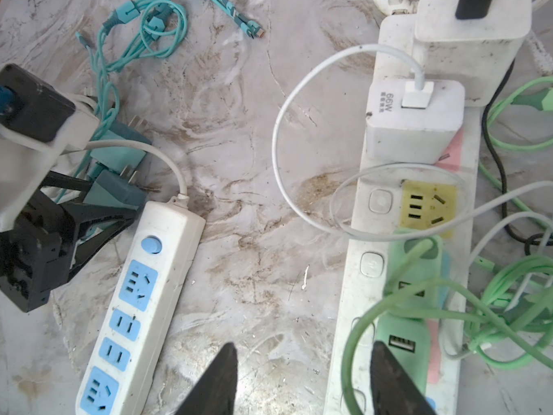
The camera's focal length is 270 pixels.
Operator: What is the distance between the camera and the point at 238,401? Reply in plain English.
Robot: It's roughly 0.235 meters from the lens.
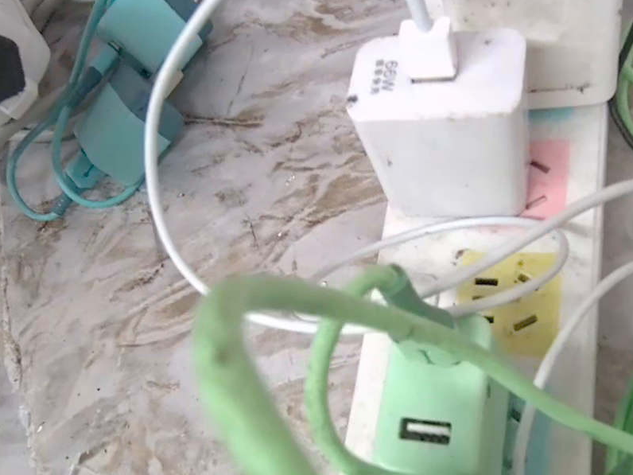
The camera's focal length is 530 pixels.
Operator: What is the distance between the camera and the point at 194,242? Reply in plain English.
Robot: It's roughly 0.282 meters from the lens.
